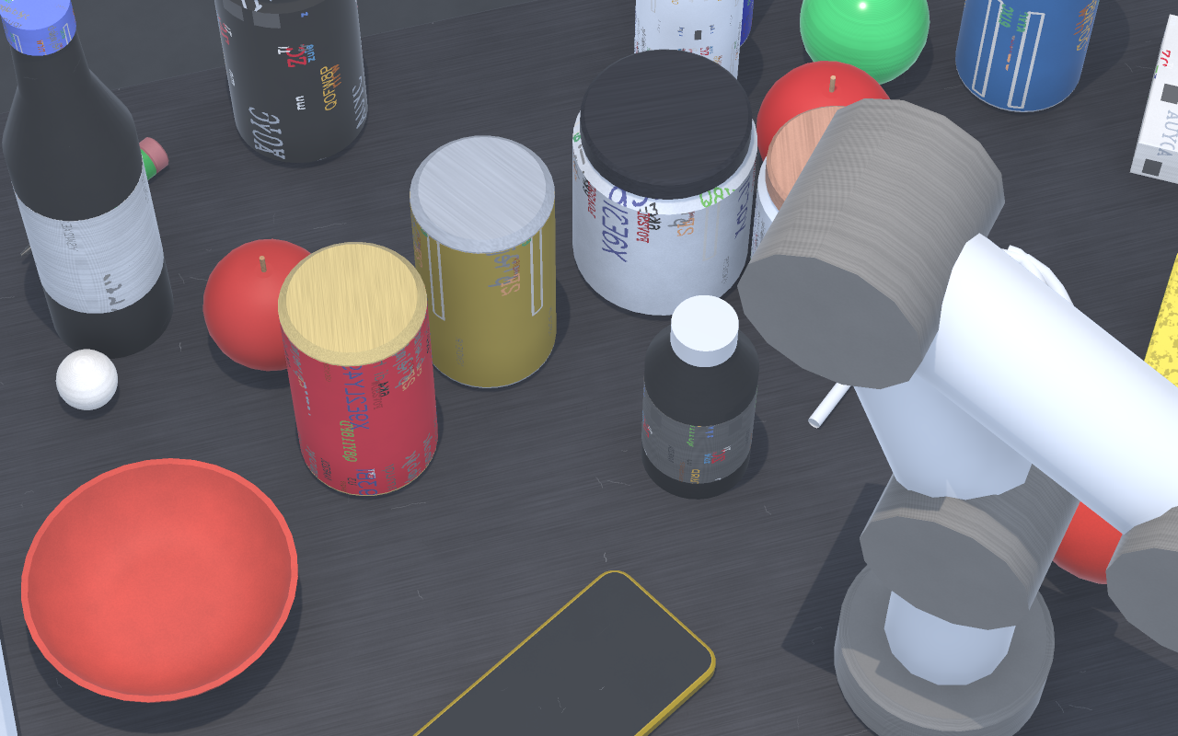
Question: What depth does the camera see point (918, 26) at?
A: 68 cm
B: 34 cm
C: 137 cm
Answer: C

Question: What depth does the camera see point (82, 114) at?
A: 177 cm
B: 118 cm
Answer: B

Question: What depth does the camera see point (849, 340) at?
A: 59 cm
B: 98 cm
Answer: B

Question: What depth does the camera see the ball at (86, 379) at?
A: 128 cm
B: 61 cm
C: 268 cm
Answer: A

